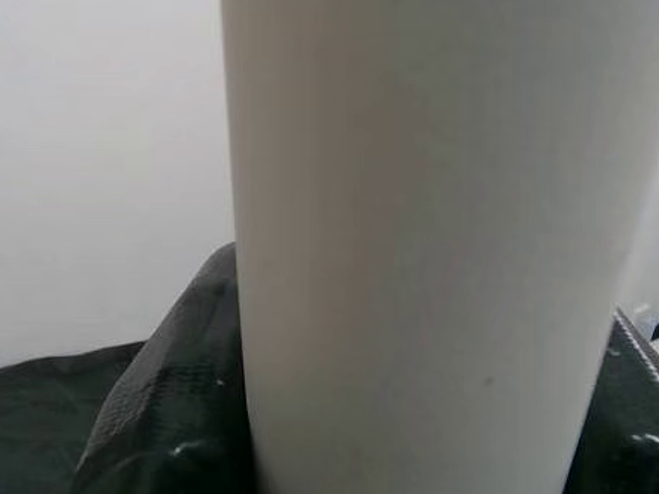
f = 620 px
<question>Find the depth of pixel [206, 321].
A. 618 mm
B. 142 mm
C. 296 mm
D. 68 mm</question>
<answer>D.</answer>
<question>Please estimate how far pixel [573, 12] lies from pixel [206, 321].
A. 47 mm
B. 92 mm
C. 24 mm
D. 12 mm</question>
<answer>A.</answer>
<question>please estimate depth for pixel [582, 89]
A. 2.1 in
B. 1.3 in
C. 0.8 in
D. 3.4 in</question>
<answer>A.</answer>
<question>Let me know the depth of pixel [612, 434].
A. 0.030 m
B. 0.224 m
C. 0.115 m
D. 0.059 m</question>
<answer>D.</answer>
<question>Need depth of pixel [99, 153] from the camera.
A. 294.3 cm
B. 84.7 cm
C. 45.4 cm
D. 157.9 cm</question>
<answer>C.</answer>
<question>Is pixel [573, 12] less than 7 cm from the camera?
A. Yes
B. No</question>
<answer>A.</answer>
